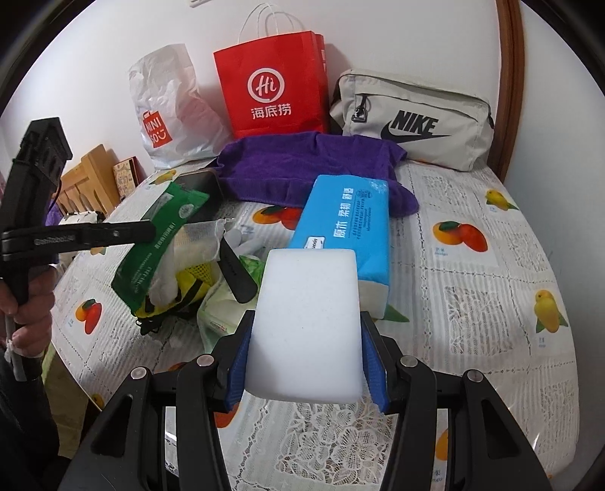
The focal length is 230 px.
A straight line from the packet at (159, 242) to the blue tissue pack at (348, 227) would be 170 millimetres long.
The white sponge block at (306, 302) has a depth from the camera of 104 millimetres.
Seen from the camera, of the packet at (159, 242) and the purple towel at (303, 166) the further one is the purple towel.
The vector from the spot at (164, 193) to the pale green pack at (223, 314) has a length of 134 millimetres.
Of the two, the red paper bag at (272, 87) and the pale green pack at (223, 314), the one nearest the camera is the pale green pack.
Relative to the camera, the spot at (284, 391) sits at a depth of 78 millimetres.
